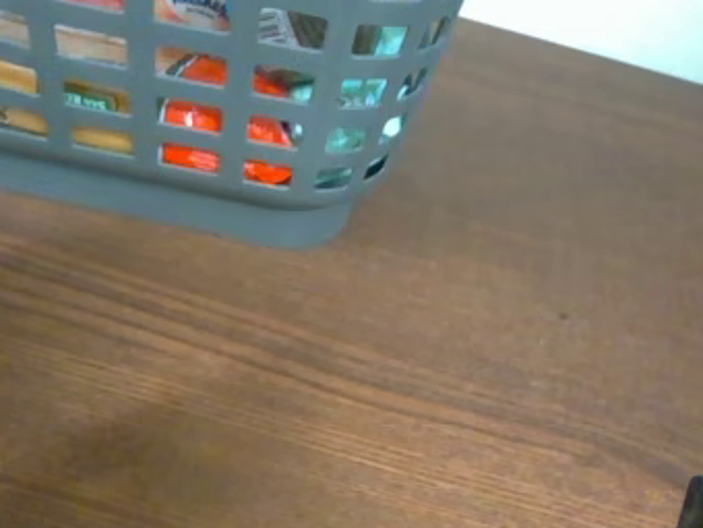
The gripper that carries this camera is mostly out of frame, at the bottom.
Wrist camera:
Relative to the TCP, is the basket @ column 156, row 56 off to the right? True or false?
False
